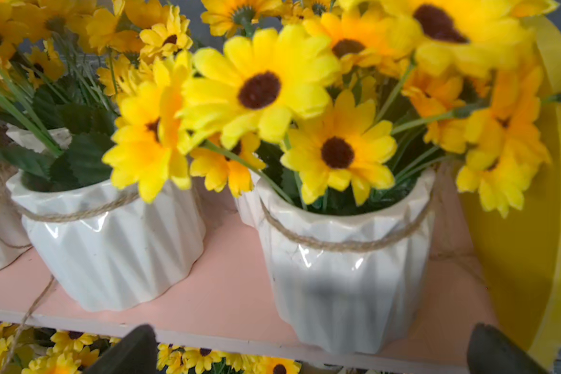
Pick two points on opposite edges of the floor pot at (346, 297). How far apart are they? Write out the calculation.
Real span: about 7.5 cm
Opposite edges: (268, 270), (426, 260)
Apparent span = sqrt((426 - 268)^2 + (270 - 260)^2) = 158 px
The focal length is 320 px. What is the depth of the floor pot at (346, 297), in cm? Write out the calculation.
Depth = focal length * real span / apparent span = 320 * 7.5 / 158 = 15.2 cm
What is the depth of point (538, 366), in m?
0.072
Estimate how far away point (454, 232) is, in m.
0.225
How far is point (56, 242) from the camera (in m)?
0.168
